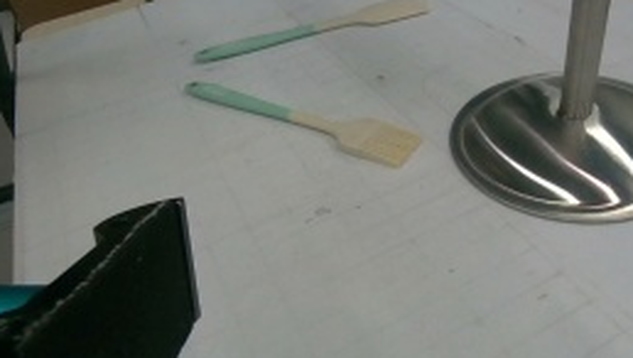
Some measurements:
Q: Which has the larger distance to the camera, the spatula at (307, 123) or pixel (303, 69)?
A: Probably pixel (303, 69).
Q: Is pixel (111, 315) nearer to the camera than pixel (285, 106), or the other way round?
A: Looks like pixel (111, 315).
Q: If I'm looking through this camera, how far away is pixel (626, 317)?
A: 0.213 metres from the camera.
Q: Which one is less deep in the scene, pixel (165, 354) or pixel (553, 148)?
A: That's pixel (165, 354).
